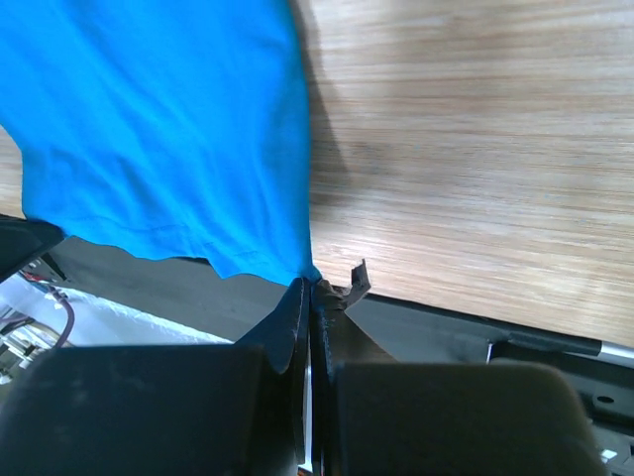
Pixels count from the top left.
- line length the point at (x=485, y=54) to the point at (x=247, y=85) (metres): 0.08
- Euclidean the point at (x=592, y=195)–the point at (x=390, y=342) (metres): 0.14
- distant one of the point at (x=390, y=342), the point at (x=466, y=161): point at (x=390, y=342)
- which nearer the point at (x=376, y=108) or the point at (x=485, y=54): point at (x=485, y=54)
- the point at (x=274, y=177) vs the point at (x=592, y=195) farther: point at (x=274, y=177)
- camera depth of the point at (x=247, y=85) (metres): 0.14
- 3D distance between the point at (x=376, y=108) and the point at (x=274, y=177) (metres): 0.05
